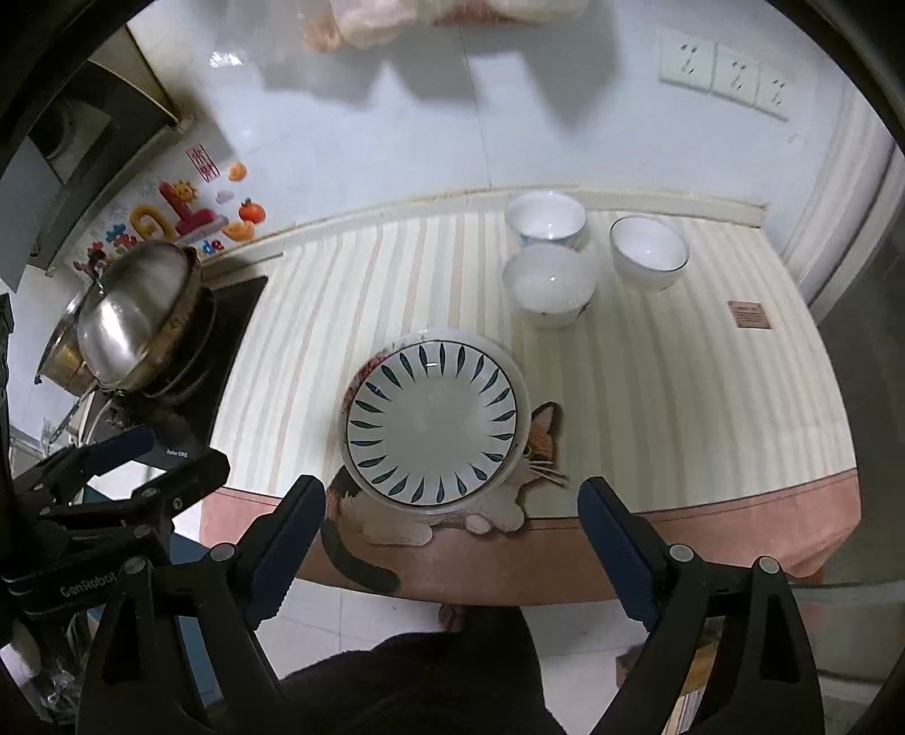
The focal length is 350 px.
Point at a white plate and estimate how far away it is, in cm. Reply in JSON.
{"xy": [435, 419], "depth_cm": 36.3}
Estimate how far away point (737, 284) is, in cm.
37.7
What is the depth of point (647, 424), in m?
0.332
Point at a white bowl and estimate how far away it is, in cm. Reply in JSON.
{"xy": [538, 217], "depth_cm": 46.6}
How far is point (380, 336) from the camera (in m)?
0.451
